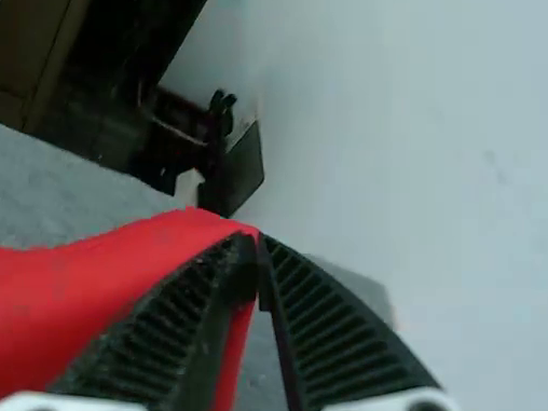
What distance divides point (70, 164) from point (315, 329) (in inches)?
19.28

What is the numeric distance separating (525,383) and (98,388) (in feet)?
1.818

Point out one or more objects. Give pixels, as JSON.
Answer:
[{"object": "red shirt", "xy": [44, 289]}]

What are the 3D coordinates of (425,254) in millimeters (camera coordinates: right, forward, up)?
(213, 695, -68)

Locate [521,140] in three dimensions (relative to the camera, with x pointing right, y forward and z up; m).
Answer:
(0.305, 0.609, 0.080)

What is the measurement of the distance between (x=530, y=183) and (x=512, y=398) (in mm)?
242

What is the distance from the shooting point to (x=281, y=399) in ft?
1.714

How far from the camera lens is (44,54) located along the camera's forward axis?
1.018 meters

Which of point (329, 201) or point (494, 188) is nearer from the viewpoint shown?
point (494, 188)

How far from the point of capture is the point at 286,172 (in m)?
1.121

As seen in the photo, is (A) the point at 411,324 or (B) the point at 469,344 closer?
(B) the point at 469,344

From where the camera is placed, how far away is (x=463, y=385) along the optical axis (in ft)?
1.934

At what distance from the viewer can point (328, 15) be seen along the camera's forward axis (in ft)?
3.790

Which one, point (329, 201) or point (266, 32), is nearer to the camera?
point (329, 201)

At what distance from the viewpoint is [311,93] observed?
112.4 cm

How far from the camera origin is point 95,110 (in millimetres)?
1451

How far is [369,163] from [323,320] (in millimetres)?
790

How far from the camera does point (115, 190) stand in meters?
0.537
